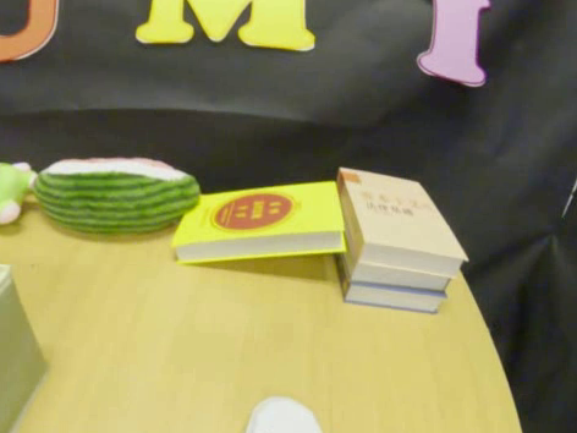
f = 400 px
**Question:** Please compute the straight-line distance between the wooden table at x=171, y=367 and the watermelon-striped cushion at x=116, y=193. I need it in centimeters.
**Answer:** That's roughly 33.7cm.

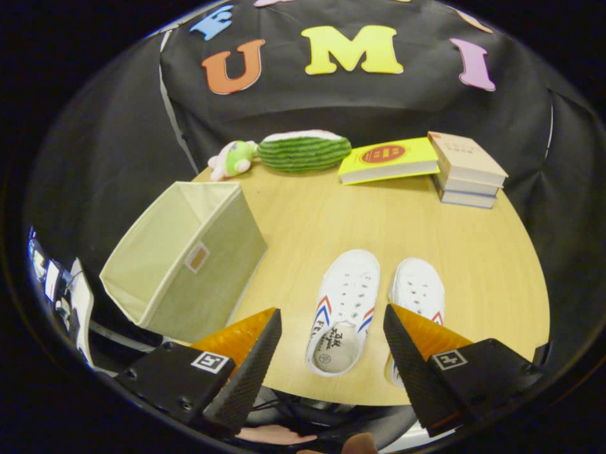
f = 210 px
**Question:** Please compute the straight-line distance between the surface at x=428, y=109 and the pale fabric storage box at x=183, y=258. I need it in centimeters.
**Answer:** That's roughly 88.0cm.

